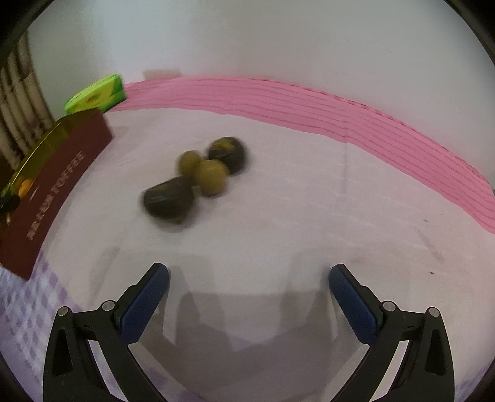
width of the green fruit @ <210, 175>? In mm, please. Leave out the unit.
24
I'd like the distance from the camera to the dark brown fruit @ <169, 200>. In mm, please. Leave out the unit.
111
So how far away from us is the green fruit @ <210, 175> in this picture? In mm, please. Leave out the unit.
131
